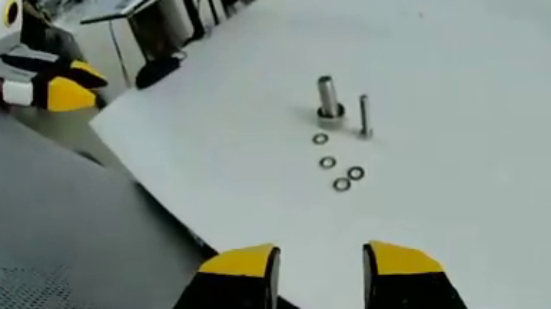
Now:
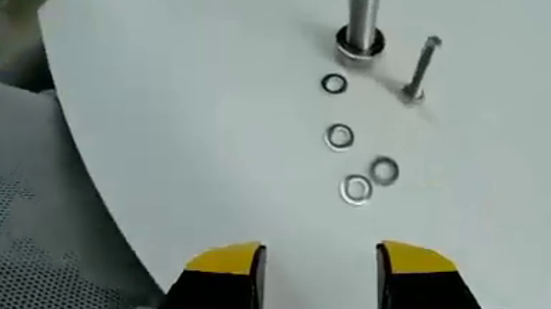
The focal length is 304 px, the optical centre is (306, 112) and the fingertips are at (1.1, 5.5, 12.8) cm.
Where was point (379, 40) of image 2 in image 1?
[341, 109]
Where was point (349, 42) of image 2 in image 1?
[325, 113]
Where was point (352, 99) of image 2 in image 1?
[332, 144]
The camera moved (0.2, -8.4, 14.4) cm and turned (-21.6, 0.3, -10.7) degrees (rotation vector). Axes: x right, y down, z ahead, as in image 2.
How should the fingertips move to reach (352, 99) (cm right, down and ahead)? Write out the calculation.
In image 1: (332, 144)
Lens distortion: small
Without the rotation = (332, 144) rotated by (21.6, -0.3, 10.7) degrees = (336, 32)
Shift in y = 32 - 99 = -67 px
Pixels from centre = 32 - 112 = -80 px
Depth = (focal length * move down - pixels from centre * move ahead) / shift = (304 * (-8.4) - (-80) * 14.4) / (-67) = (-2553.6 - (-1152)) / (-67) = -1401.6 / (-67) = 20.9 cm
Right of the camera = (x - centre x) * depth / focal length = (352 - 306) * 20.9 / 304 = 3.2 cm
Down from the camera = (y - centre y) * depth / focal length = (99 - 112) * 20.9 / 304 = -0.9 cm
From the fingertips = (right, down, depth) - fingertips = (3.2, -0.9, 20.9) - (1.1, 5.5, 12.8) = (2.1, -6.4, 8.1) cm
Is that point where the fingertips would close? no
